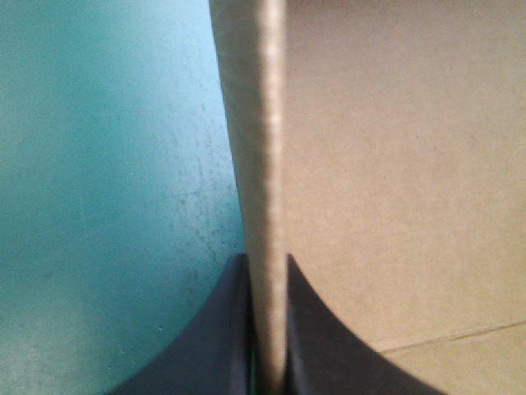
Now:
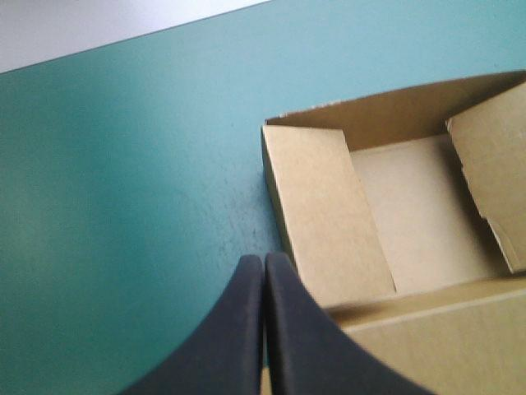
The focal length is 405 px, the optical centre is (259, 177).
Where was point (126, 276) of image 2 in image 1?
[39, 218]
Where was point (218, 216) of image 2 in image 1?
[183, 154]
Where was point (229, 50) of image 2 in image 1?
out of view
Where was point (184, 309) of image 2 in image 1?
[115, 277]
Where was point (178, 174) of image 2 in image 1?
[136, 85]
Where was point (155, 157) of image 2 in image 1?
[106, 53]
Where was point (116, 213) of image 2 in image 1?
[37, 124]
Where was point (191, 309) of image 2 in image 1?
[126, 278]
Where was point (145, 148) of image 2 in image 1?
[94, 36]
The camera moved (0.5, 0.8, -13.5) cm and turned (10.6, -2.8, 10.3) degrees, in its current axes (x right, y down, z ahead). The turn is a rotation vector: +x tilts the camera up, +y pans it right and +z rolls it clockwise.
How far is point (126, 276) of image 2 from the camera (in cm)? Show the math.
In image 1: (39, 218)
Lens distortion: small
Without the rotation = (39, 218) rotated by (-10.6, 2.8, -10.3) degrees = (72, 332)
Parallax in y = 332 - 276 = 56 px
Pixels from centre = 332 - 177 = 155 px
Depth = (focal length * move down - pixels from centre * move ahead) / parallax = (405 * 0.8 - 155 * (-13.5)) / 56 = (324 - (-2092.5)) / 56 = 2416.5 / 56 = 43.2 cm
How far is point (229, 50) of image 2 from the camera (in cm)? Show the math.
In image 1: out of view, so can't triangulate
Depth by eye: about 55.8 cm
